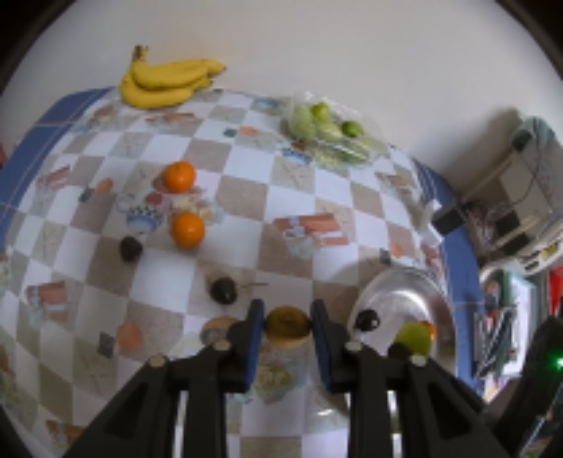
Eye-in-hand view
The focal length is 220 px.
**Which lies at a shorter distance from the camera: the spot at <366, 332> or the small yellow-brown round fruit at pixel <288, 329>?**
small yellow-brown round fruit at pixel <288, 329>

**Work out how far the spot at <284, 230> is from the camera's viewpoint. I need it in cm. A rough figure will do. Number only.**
27

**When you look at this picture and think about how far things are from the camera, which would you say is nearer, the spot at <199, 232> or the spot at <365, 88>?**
spot at <199, 232>

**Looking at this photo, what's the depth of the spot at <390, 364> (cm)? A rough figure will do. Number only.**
7

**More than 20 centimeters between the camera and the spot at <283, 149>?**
yes

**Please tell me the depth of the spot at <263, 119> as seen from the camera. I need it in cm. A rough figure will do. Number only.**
35

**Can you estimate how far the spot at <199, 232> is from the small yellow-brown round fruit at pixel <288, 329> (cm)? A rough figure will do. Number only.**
14

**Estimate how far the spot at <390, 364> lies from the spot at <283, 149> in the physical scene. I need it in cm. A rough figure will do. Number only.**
33

